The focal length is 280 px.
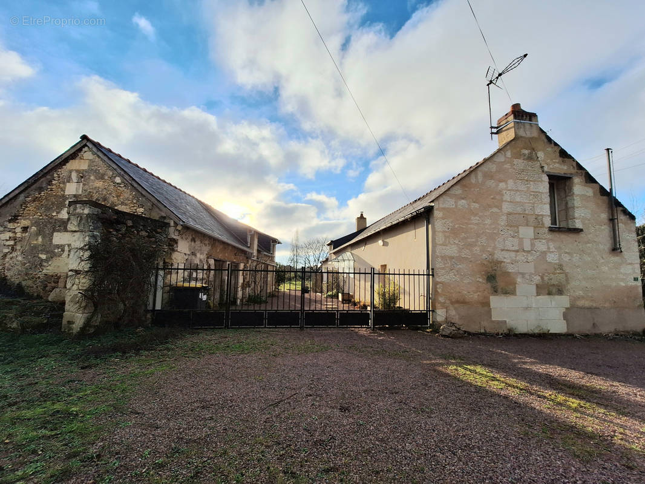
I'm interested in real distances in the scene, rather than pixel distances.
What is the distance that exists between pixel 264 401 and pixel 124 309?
4.85 meters

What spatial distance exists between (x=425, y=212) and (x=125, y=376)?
751cm

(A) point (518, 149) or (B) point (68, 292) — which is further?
(A) point (518, 149)

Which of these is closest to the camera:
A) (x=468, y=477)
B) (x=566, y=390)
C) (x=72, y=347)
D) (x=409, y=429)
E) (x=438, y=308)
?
(x=468, y=477)

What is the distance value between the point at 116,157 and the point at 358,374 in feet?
33.9

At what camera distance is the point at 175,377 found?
3883 mm

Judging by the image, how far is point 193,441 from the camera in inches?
93.9

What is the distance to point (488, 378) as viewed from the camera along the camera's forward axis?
4301 mm

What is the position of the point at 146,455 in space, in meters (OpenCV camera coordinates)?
(-1.36, 1.64, 2.18)

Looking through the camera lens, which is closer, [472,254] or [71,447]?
[71,447]

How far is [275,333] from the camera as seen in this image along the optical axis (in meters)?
7.11

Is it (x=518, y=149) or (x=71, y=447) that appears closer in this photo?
(x=71, y=447)

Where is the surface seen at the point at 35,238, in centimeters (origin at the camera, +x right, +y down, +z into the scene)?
(-847, -10, 834)

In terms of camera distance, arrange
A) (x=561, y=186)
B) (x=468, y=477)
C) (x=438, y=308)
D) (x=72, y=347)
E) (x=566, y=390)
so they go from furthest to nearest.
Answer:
(x=561, y=186), (x=438, y=308), (x=72, y=347), (x=566, y=390), (x=468, y=477)

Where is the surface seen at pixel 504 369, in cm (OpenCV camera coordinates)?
(308, 216, 478)

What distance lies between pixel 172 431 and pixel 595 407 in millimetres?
4738

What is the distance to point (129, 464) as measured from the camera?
81.7 inches

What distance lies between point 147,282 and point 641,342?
12771 millimetres

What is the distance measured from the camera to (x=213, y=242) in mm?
11148

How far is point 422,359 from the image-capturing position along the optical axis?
521 cm

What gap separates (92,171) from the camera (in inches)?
342

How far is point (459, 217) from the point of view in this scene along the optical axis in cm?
784

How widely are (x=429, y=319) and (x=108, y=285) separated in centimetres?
765
